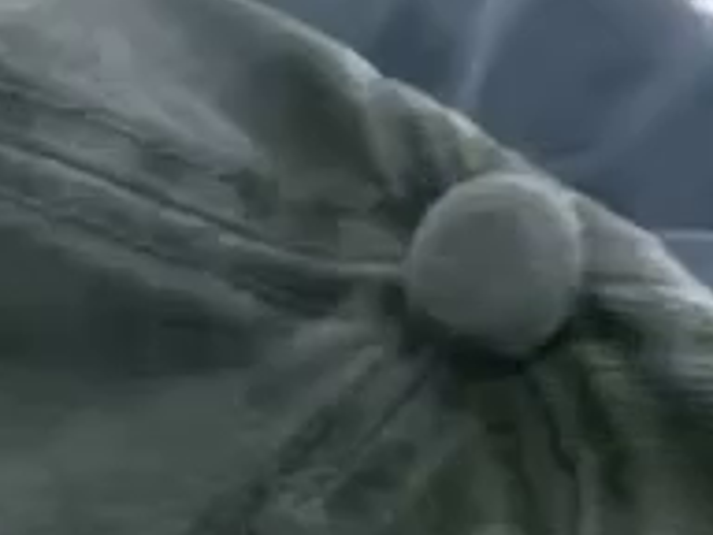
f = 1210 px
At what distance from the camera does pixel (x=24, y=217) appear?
About 111mm

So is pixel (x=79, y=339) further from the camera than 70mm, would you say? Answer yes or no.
Yes

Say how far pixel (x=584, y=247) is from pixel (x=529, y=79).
About 67mm

